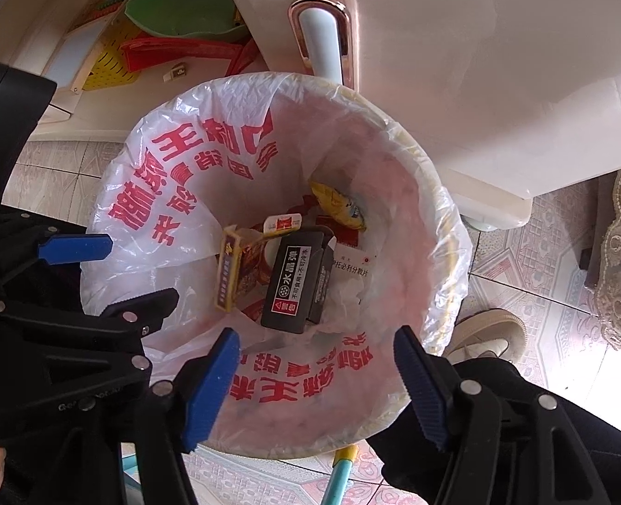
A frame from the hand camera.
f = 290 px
quick check: pixel x=311, y=367 or pixel x=375, y=36 closer to cam?
a: pixel x=375, y=36 b: pixel x=311, y=367
Answer: a
Distance of pixel x=191, y=333 from the lens?
a: 9.1 inches b: 3.0 inches c: 5.2 inches d: 1.7 inches
Answer: a
What distance is there between pixel x=193, y=127 and pixel x=299, y=22?
a: 9.6 inches b: 1.0 inches c: 4.5 inches d: 2.1 inches
Answer: c
how far pixel x=123, y=252 from pixel x=191, y=333
a: 32.0 inches b: 7.5 inches c: 3.6 inches d: 15.5 inches
Answer: c
